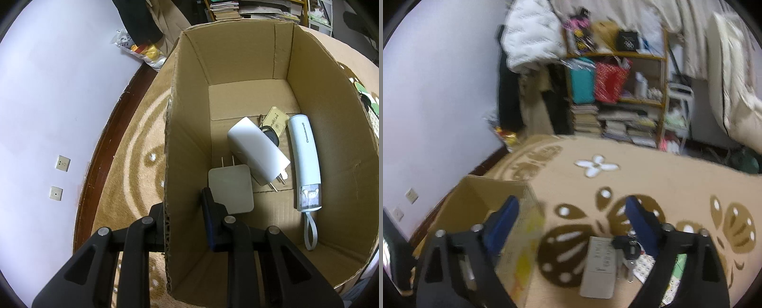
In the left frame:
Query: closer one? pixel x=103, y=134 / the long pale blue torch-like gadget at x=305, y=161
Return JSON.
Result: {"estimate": "long pale blue torch-like gadget at x=305, y=161"}
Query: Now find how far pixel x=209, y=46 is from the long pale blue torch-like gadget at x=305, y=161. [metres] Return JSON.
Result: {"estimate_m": 0.173}
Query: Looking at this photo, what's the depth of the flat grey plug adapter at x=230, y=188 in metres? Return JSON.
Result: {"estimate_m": 0.139}
